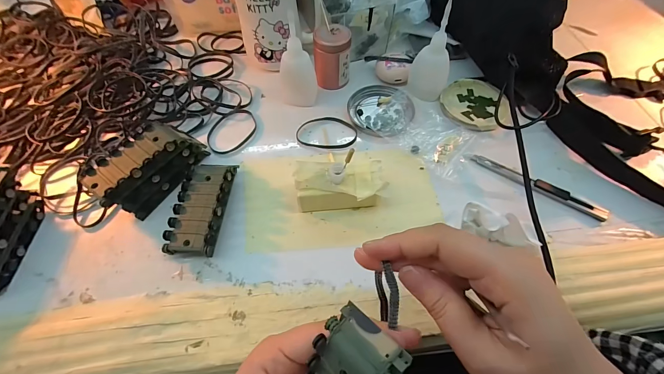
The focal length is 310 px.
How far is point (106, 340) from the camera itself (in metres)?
0.242

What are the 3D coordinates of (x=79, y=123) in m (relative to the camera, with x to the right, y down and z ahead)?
(-0.283, -0.071, 0.346)

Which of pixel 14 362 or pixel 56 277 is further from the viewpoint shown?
pixel 56 277

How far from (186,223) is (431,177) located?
0.805 feet

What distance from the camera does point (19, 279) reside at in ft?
0.913

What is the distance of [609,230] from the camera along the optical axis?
296 mm

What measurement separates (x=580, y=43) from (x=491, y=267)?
49.2 cm

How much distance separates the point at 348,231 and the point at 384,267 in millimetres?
118

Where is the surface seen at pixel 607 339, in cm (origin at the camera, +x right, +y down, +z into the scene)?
(17.2, 9.5, 19.3)

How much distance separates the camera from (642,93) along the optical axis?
0.387 metres

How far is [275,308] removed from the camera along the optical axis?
0.261 metres

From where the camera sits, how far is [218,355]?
9.48 inches

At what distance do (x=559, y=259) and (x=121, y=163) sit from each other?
1.329ft

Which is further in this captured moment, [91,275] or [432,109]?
[432,109]

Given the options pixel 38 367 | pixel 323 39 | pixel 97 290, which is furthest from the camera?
pixel 323 39

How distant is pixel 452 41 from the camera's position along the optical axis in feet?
1.435

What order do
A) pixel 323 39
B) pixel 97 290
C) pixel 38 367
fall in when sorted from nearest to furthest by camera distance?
pixel 38 367, pixel 97 290, pixel 323 39

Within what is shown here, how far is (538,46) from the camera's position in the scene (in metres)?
0.355

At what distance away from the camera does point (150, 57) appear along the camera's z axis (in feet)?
1.408

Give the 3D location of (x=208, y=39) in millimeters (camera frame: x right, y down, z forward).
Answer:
(-184, -220, 462)

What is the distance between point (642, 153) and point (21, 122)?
683 millimetres

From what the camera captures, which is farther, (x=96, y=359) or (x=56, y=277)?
(x=56, y=277)

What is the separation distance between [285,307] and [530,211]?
9.47 inches
